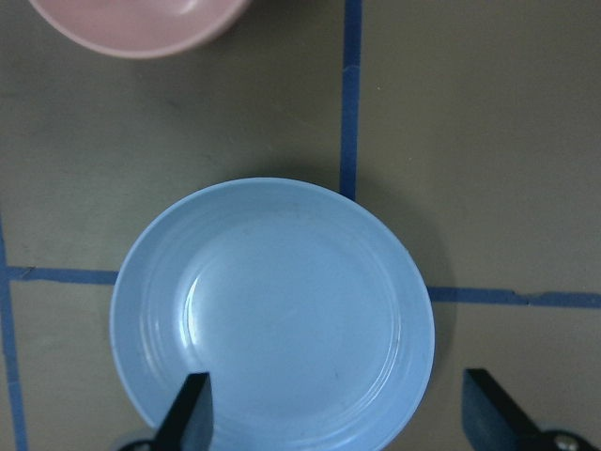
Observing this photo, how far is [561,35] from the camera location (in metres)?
0.24

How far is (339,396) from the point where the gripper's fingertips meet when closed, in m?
0.14

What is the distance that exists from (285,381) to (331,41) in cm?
21.8

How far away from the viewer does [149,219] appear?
287 mm

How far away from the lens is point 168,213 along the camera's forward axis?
25.7cm

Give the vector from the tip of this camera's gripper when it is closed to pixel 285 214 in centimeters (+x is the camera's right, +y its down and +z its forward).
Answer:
(-2.2, -6.4, 10.5)

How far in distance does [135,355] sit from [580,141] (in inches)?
11.98

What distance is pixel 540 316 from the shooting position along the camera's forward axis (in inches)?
10.73

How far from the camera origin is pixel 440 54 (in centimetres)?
25.2

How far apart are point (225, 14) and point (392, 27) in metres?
0.10

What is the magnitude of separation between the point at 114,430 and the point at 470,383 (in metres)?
0.28

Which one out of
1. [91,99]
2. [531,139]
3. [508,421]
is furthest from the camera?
[91,99]

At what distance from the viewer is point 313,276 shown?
27.9 cm

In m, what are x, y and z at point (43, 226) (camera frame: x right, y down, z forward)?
(-0.175, 0.001, 0.295)

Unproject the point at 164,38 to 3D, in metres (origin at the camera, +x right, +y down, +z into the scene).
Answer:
(-0.075, -0.101, 0.237)

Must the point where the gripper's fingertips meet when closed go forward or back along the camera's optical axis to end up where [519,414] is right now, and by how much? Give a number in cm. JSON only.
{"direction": "back", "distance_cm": 4.4}

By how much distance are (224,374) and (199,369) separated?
1.8 cm

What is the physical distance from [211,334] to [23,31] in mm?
227

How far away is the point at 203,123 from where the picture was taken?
0.27m

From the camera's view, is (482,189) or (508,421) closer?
(508,421)

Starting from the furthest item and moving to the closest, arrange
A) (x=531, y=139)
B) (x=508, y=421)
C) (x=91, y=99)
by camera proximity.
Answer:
(x=91, y=99)
(x=531, y=139)
(x=508, y=421)

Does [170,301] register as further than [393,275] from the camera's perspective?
Yes

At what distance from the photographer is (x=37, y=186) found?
0.29 m

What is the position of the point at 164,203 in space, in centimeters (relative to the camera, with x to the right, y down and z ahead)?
(-9.0, -1.4, 28.4)

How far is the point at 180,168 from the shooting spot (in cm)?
27.9

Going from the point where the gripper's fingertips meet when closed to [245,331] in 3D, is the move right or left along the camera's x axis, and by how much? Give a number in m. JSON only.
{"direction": "left", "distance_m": 0.050}
